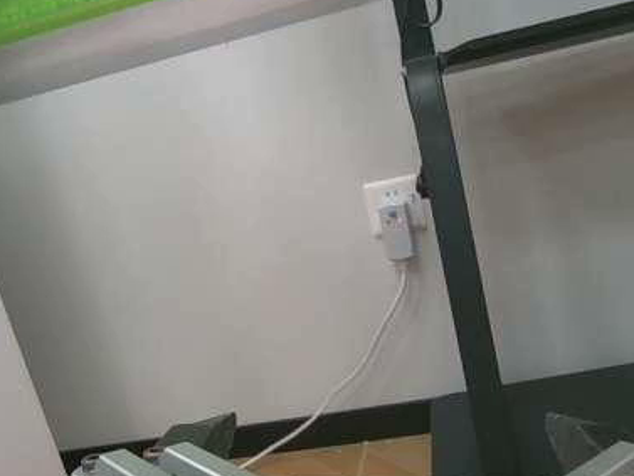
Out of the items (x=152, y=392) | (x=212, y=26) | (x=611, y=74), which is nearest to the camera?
(x=611, y=74)

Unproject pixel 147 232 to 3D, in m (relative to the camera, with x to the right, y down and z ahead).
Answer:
(-0.280, -0.006, 1.118)

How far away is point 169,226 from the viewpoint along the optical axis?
110.8cm

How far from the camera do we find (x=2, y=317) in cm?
90.6

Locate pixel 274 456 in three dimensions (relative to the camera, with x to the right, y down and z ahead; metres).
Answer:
(-0.073, 0.384, 1.136)

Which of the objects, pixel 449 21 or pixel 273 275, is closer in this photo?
pixel 449 21

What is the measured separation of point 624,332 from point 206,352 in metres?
0.692

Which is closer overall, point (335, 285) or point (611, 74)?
point (611, 74)

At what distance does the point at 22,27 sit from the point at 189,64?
27.7 cm

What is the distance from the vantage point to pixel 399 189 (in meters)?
1.009

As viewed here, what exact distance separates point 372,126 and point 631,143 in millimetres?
379

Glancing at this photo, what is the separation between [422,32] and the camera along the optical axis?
2.701 feet

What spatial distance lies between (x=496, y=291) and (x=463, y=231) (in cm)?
32.8

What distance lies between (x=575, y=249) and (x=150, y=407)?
2.570 ft

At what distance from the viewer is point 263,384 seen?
113.8cm

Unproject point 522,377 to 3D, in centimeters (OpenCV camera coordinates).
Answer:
(33.3, 22.7, 103.5)

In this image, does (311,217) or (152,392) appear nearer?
(311,217)

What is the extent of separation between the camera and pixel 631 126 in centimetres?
92.7

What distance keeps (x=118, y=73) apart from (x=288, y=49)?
0.904ft

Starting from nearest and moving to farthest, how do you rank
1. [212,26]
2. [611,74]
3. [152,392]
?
[611,74] < [212,26] < [152,392]

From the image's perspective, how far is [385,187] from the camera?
1014 mm

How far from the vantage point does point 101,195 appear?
1120 millimetres

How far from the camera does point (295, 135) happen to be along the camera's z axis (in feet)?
3.382
